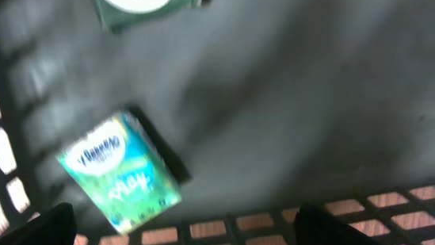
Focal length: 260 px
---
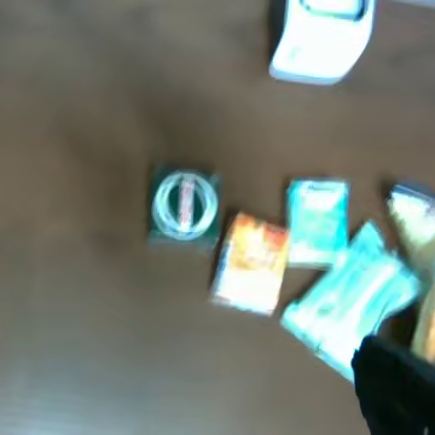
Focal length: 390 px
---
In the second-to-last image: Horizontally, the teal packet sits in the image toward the left.
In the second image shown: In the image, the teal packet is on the right.
